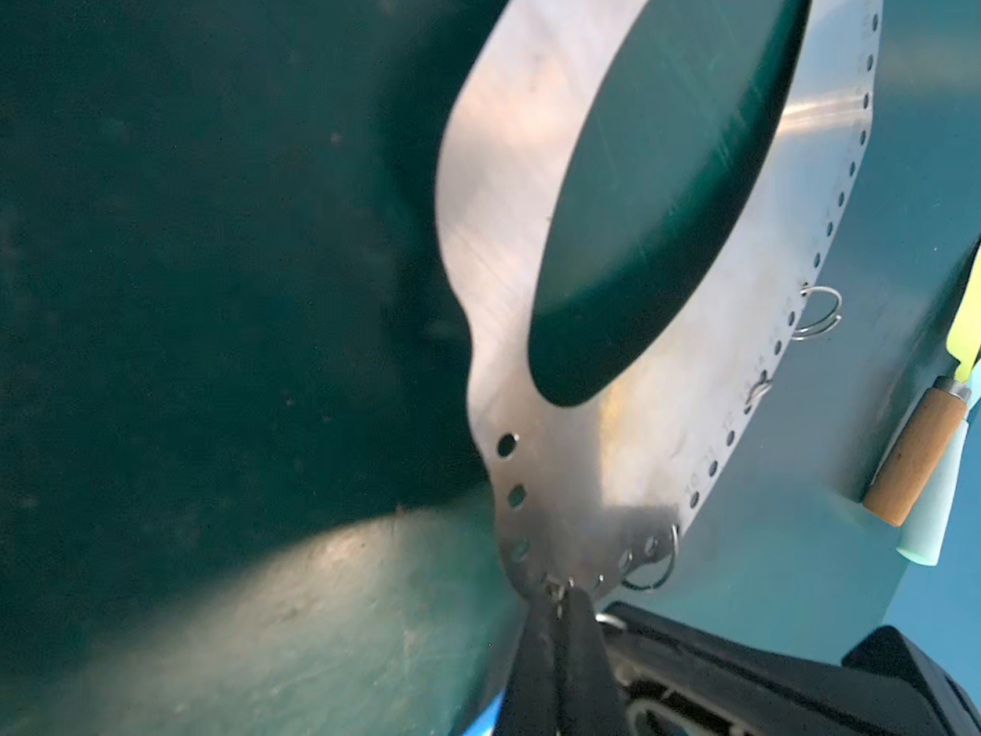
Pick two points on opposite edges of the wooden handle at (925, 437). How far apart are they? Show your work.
Physical size ≈ 7.8 cm
Edges: (879, 516), (951, 394)
Apparent size = √((951 - 879)² + (516 - 394)²) = 142 px
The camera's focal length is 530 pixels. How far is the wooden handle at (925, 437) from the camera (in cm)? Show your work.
Distance = focal length × physical size / apparent size = 530 × 7.8 / 142 = 29.1 cm
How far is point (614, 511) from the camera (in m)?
0.132
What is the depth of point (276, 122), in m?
0.065
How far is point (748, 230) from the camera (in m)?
0.139
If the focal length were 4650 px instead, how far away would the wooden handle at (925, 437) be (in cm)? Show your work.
Distance = focal length × physical size / apparent size = 4650 × 7.8 / 142 = 255.4 cm
